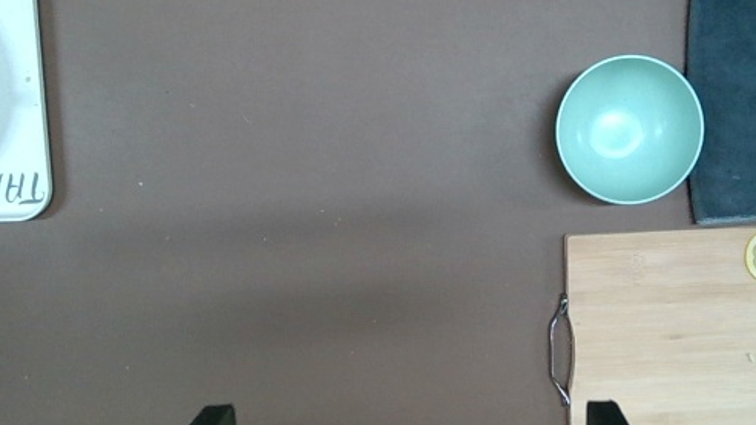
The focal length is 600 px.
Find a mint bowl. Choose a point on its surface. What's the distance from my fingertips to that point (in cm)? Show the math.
Where the fingertips would meet: pixel (413, 412), depth: about 16.4 cm
Mint bowl: pixel (629, 129), depth: about 57.1 cm
Ahead = object depth - fingertip depth = 57.1 - 16.4 = 40.7 cm
Right of the fingertips: about 18.1 cm
Down from the fingertips: about -12.3 cm
Total distance = sqrt(ahead^2 + right^2 + down^2) = sqrt(40.7^2 + 18.1^2 + (-12.3)^2) = 46.2 cm
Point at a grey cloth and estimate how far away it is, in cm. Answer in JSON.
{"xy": [749, 98], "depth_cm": 57.6}
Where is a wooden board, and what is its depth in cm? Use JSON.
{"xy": [680, 347], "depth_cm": 58.9}
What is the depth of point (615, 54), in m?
0.576
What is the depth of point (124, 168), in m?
0.587
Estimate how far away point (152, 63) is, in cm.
57.8
